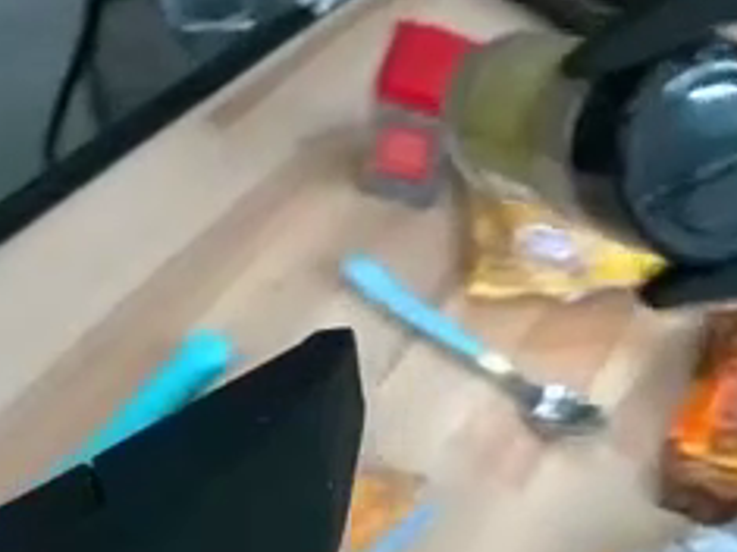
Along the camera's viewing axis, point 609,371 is 21 inches out.
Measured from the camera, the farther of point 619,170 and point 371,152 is point 371,152.
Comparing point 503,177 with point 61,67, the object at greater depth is point 61,67.
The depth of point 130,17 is 56 inches.
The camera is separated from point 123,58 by 58 inches.
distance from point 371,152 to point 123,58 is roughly 39 inches
